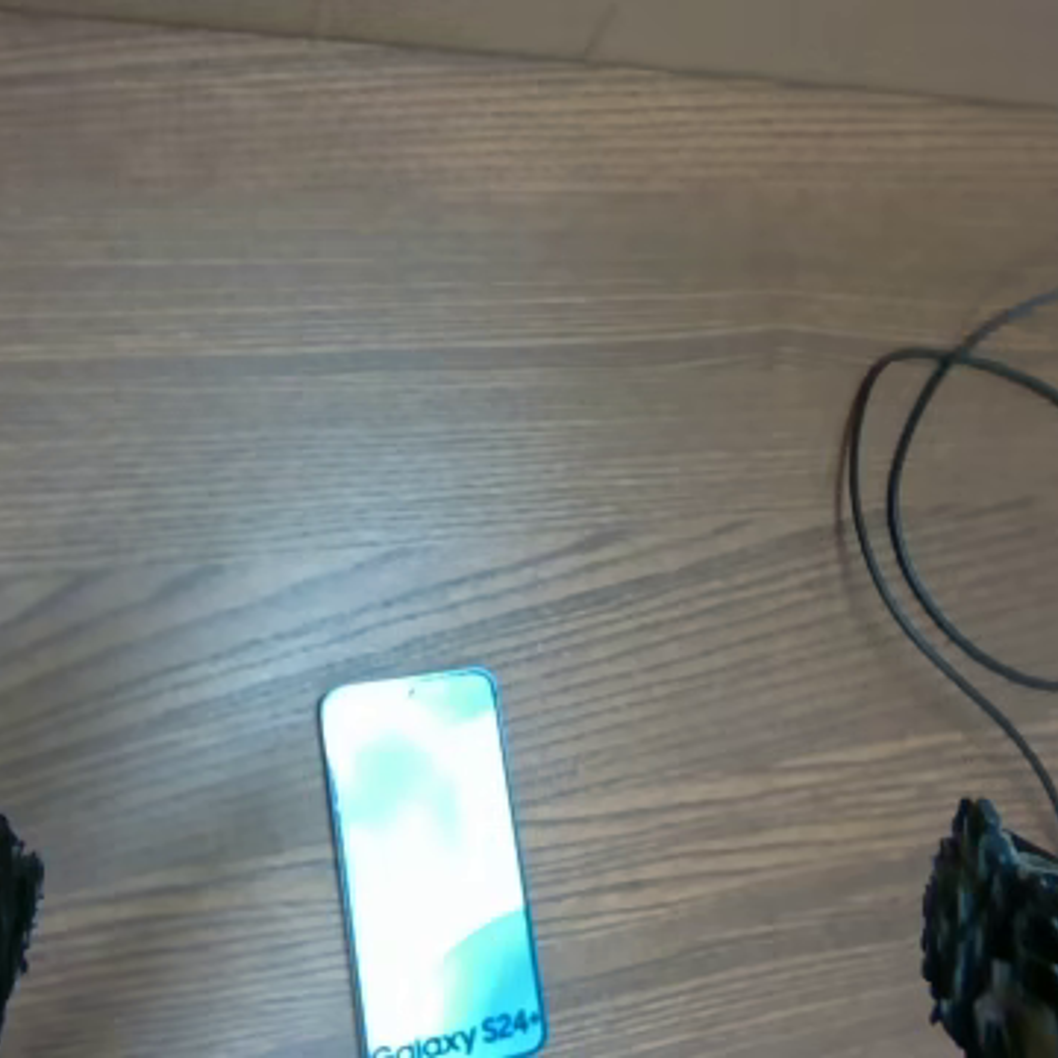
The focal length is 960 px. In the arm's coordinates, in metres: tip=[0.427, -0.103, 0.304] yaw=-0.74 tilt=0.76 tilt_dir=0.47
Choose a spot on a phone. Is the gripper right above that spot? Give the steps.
Phone: at (442, 941)
Where the gripper would land: (238, 793)
Error right in the picture ≈ 0.085 m
Error up in the picture ≈ -0.058 m
Picture right, in the arm's axes = (cos(yaw), sin(yaw)) = (cos(-0.74), sin(-0.74)) = (0.738, -0.674)
Picture up, in the arm's axes = (-sin(yaw), cos(yaw)) = (0.674, 0.738)
Move = error right * picture right + error up * picture up = 0.085 * (0.738, -0.674) + (-0.058) * (0.674, 0.738) = (0.024, -0.100) m
Target = tip + move = (0.427, -0.103) + (0.024, -0.100) = (0.451, -0.203) m
Distance to move = sqrt(0.024^2 + (-0.100)^2) = 0.103 m
Lined up (within 0.02 m)? 0.103 >= 0.02, so no
